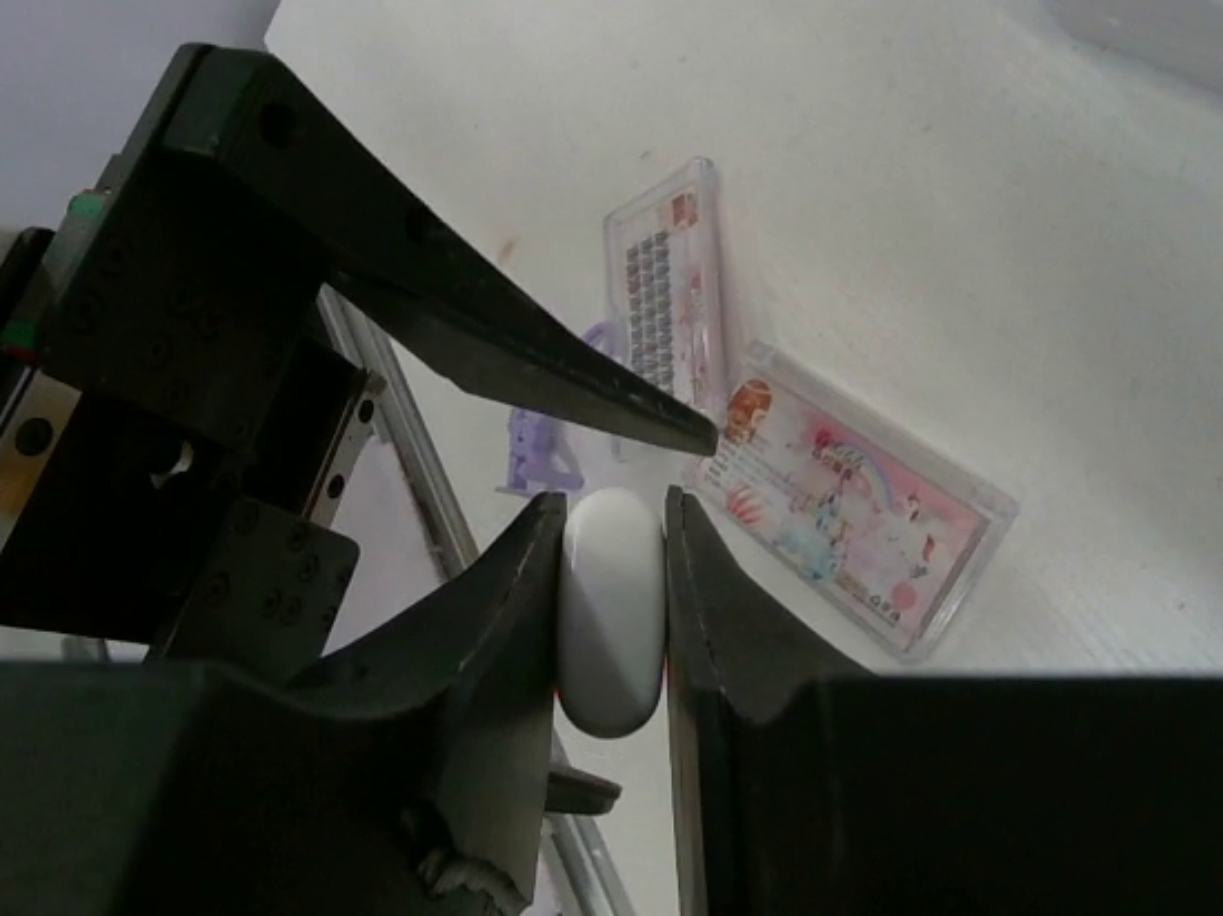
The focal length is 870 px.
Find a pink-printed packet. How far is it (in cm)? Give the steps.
Pixel: (886, 523)
Endpoints: (796, 571), (887, 426)
Span in pixels = sqrt((887 - 796)^2 + (571 - 426)^2) = 171 px
Actual span: about 6.0 cm
Depth = focal length * actual span / span in pixels = 870 * 6.0 / 171 = 30.5 cm
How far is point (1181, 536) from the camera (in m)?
0.241
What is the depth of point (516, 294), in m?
0.179
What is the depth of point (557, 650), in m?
0.110
